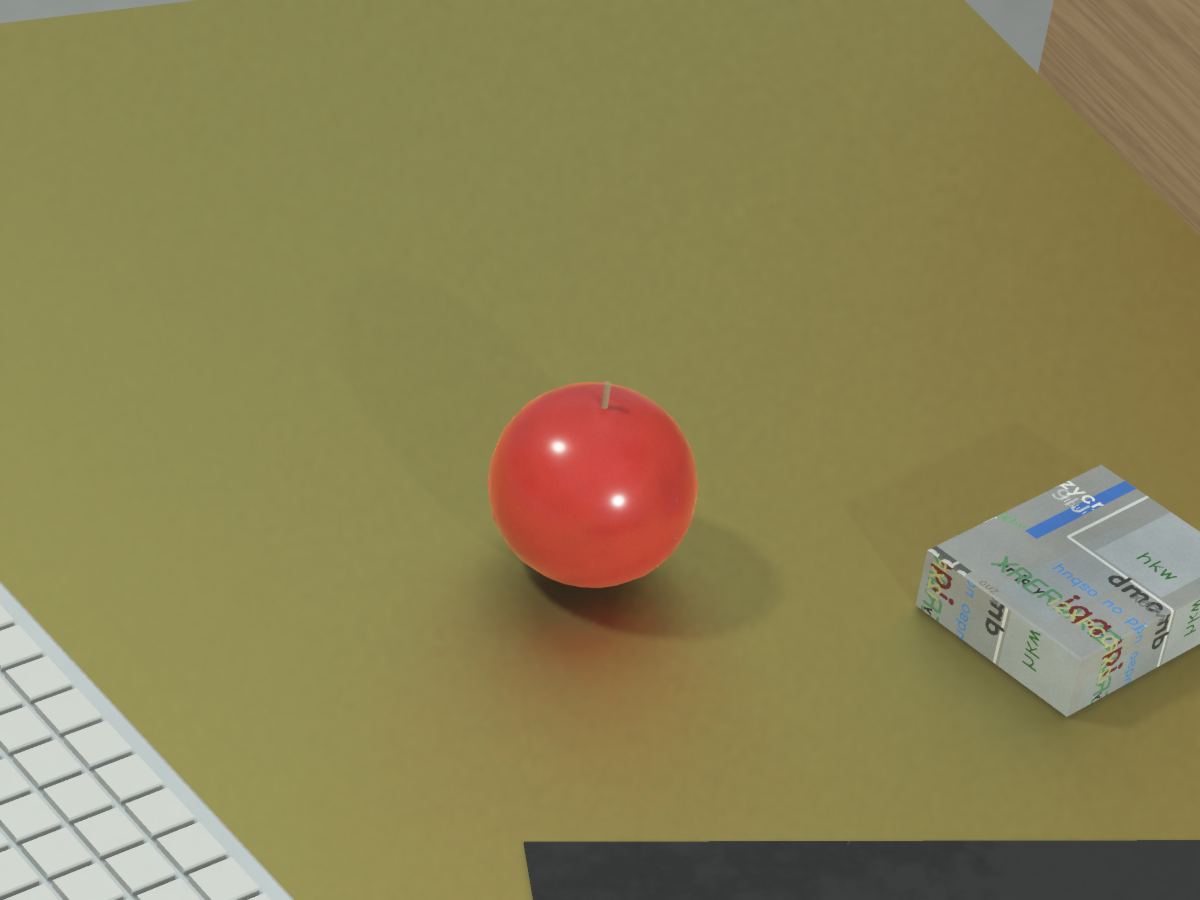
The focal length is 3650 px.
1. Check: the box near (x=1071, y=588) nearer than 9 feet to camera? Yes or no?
Yes
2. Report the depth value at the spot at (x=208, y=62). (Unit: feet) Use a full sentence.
Along the camera's viewing axis, the spot at (x=208, y=62) is 5 feet out.
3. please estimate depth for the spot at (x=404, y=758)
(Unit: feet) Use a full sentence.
The photo places the spot at (x=404, y=758) at a depth of 4 feet.
